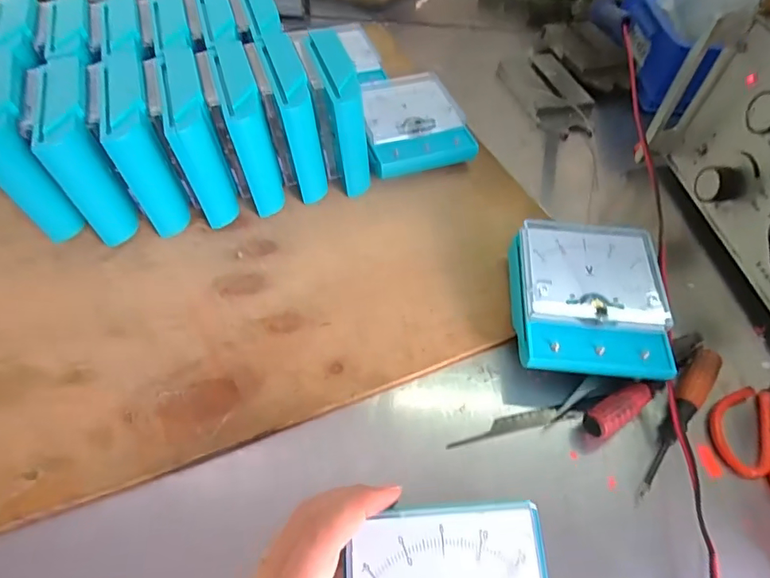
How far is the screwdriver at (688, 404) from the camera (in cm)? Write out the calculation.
Edge pixels: (712, 350), (638, 498)
True size parallel to the image plane ≈ 11.2 cm
Size in the image = sqrt((712 - 638)^2 + (498 - 350)^2) = 165 px
Focal length ≈ 480 px
Depth = focal length * true size / size in the image = 480 * 11.2 / 165 = 32.6 cm
